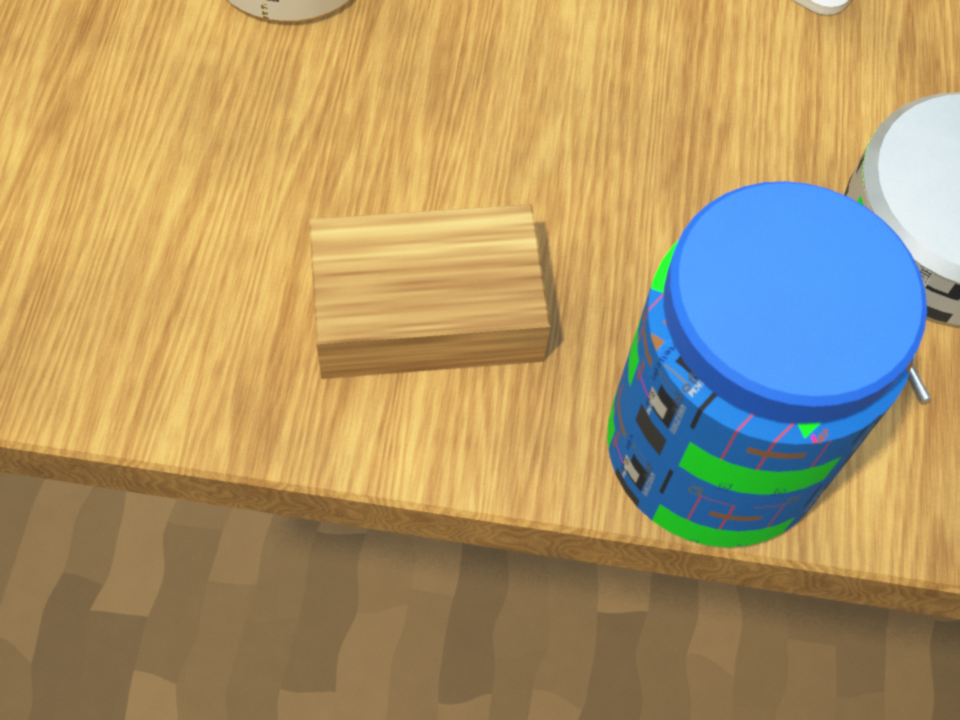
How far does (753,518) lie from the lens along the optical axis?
407mm

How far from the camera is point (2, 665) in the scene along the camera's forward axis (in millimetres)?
1317

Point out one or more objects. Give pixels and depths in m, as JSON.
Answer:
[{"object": "jar", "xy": [763, 361], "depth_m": 0.342}]

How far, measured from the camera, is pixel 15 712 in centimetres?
129.7

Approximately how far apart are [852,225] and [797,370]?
0.162ft

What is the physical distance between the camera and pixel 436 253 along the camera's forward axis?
1.482 feet

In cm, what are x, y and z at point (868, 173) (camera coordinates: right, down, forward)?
(13.9, -6.7, 46.9)

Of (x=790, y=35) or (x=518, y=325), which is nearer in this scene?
(x=518, y=325)

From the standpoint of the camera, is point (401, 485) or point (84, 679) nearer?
point (401, 485)

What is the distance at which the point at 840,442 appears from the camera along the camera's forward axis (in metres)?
0.359

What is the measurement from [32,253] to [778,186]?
26.9cm

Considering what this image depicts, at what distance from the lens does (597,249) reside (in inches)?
19.21

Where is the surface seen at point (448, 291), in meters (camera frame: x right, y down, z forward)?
(-0.011, -0.023, 0.445)

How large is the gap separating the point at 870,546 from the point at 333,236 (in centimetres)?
21.0

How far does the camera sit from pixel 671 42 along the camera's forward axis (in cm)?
53.4

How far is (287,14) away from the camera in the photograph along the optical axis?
0.520 m

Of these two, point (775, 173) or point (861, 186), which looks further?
point (775, 173)

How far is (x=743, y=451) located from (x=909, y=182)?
0.513 ft
